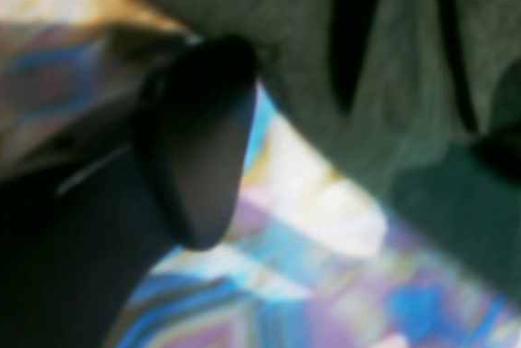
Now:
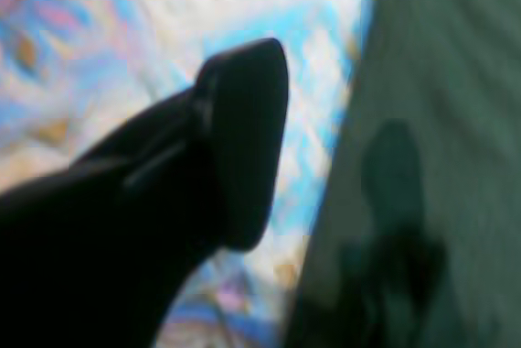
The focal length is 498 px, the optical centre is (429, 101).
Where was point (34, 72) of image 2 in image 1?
out of view
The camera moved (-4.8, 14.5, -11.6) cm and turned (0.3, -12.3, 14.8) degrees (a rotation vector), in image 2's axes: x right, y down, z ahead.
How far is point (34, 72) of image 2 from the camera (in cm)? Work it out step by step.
Same point in image 1: out of view, so can't triangulate
Depth ≈ 19.9 cm
